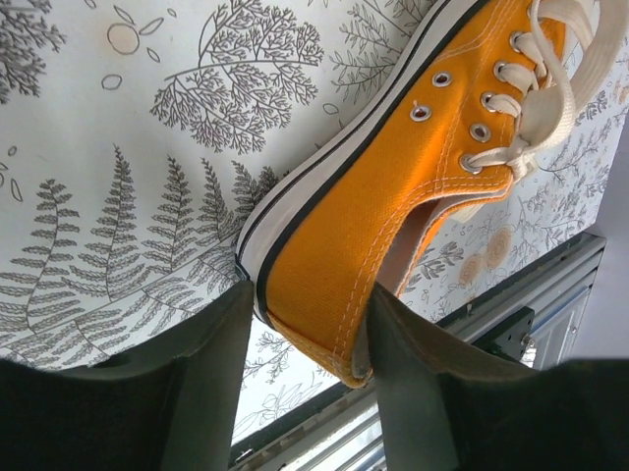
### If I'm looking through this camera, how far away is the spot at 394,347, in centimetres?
9.3 cm

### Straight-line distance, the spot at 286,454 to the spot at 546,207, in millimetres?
316 mm

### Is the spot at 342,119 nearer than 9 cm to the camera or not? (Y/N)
N

